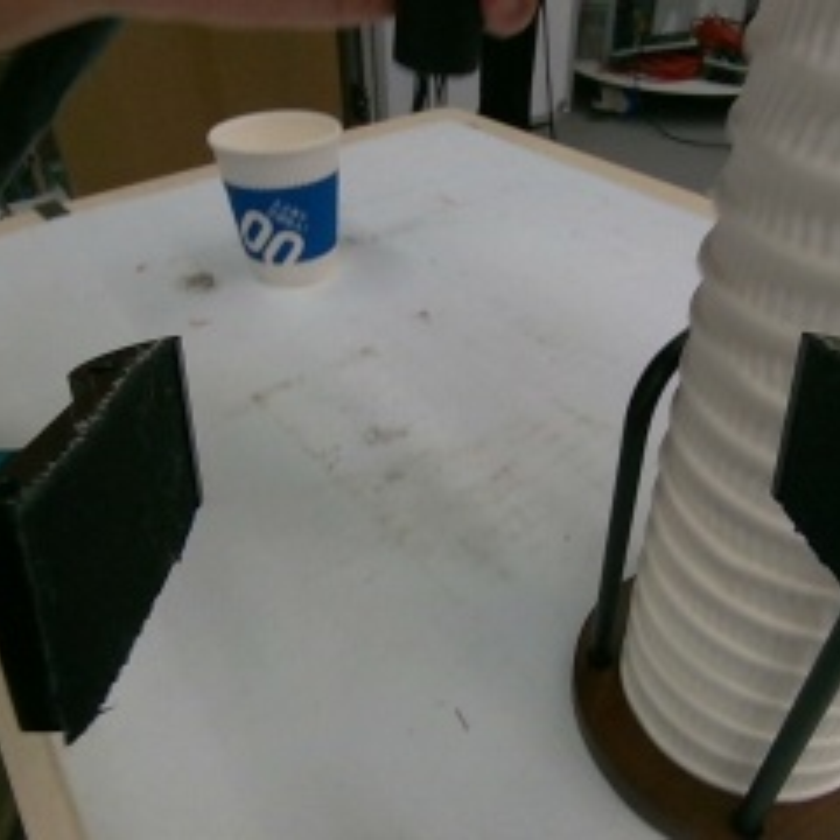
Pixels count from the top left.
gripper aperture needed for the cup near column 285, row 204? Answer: 0.066 meters
